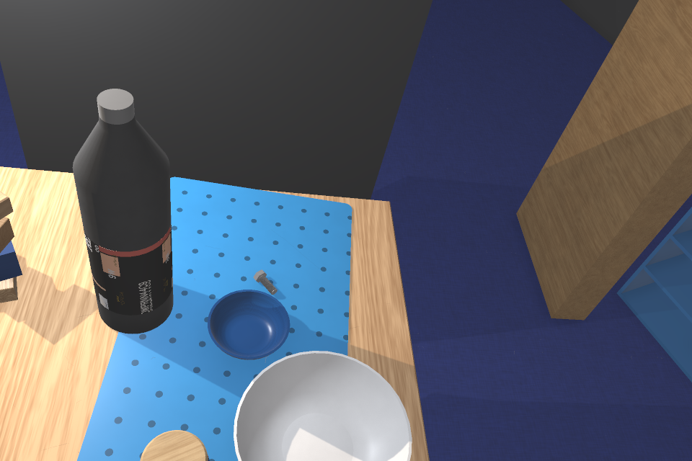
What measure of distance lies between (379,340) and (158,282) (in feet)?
0.944

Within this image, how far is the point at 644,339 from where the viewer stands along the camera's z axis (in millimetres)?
1824

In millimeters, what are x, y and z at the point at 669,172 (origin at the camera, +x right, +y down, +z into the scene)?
(719, -129, 1378)

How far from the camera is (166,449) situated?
54.4 centimetres

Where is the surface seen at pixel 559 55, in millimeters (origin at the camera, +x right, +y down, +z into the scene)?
(987, -810, 2869)

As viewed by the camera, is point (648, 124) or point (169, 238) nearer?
point (169, 238)

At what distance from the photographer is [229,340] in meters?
0.751

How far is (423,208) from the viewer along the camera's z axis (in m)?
2.016

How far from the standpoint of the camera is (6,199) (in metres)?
0.680

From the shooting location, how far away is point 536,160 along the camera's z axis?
2305 mm

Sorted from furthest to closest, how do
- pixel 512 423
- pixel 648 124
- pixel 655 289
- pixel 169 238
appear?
pixel 655 289 → pixel 512 423 → pixel 648 124 → pixel 169 238

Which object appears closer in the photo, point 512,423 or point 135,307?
point 135,307

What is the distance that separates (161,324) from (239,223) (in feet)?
0.637

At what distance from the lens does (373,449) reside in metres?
0.687

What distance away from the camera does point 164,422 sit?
2.211ft

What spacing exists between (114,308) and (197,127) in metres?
0.406

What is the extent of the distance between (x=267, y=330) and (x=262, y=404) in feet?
0.358
